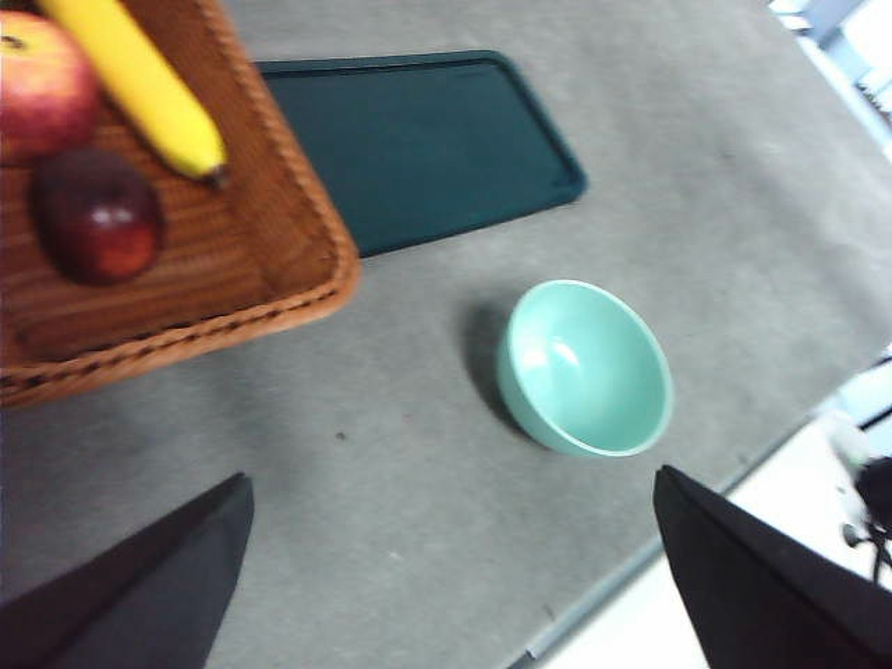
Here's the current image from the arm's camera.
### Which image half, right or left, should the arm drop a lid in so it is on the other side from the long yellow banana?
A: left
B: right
B

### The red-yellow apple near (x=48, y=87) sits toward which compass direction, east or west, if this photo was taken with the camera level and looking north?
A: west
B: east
A

